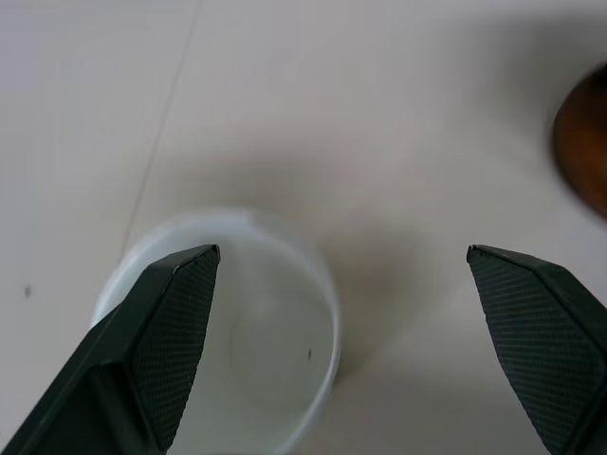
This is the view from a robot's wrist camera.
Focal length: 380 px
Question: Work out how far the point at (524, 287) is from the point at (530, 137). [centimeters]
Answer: 13.7 cm

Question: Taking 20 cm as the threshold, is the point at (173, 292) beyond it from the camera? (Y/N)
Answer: N

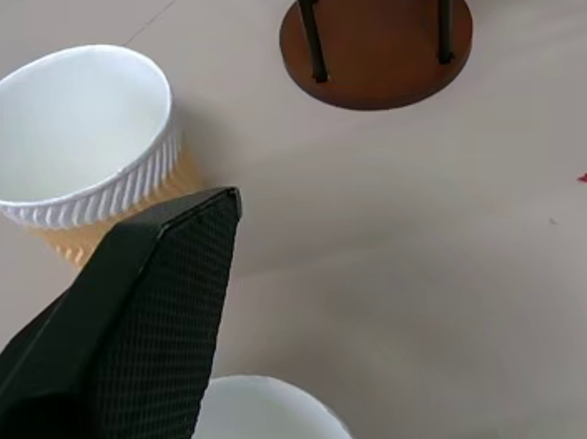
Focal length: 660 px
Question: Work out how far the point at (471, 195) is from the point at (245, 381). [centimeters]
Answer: 15.8 cm

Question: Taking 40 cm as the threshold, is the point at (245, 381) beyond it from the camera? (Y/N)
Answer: N

